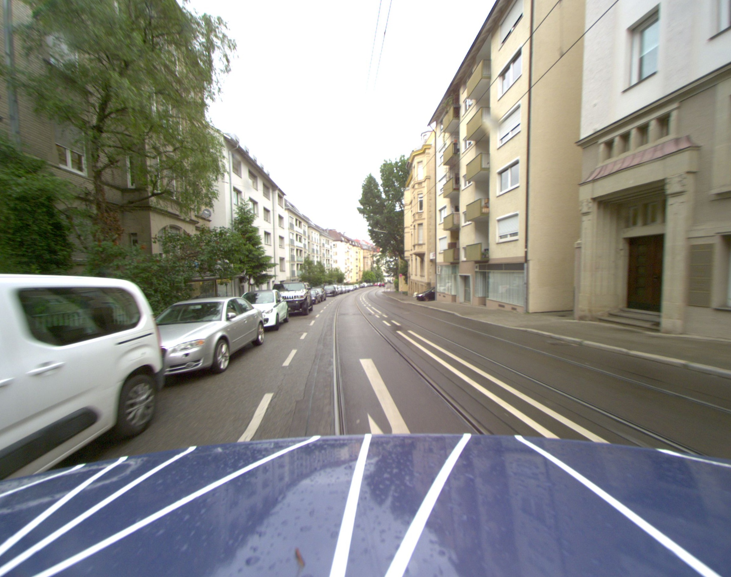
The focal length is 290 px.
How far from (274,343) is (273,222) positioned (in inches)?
1255

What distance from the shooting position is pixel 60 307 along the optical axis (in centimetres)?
263

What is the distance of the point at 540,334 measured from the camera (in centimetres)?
888

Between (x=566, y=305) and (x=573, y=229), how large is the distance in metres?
3.58

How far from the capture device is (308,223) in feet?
211

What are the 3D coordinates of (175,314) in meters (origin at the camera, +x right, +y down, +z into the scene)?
(-4.41, 0.61, 6.88)

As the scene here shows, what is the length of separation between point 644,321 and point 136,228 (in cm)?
1960

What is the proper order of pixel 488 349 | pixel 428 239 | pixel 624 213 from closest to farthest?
1. pixel 488 349
2. pixel 624 213
3. pixel 428 239

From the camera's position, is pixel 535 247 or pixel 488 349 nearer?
pixel 488 349

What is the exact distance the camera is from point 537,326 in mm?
10505

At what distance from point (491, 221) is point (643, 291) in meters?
8.57

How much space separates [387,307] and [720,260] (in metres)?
16.2

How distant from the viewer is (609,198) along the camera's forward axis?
9365 mm

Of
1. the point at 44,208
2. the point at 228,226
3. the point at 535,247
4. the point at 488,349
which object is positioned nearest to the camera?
the point at 488,349

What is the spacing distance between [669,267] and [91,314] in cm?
1180

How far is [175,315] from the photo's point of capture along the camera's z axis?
6.82m

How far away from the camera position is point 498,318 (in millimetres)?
13189

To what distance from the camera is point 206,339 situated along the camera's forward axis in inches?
212

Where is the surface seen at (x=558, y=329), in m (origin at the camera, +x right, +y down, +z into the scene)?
(6.39, 1.35, 9.61)

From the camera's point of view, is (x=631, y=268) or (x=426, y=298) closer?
(x=631, y=268)

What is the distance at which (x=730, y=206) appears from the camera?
21.5 feet

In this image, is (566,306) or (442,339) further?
(566,306)

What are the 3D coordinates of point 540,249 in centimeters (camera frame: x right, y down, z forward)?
(817, -182, 1355)
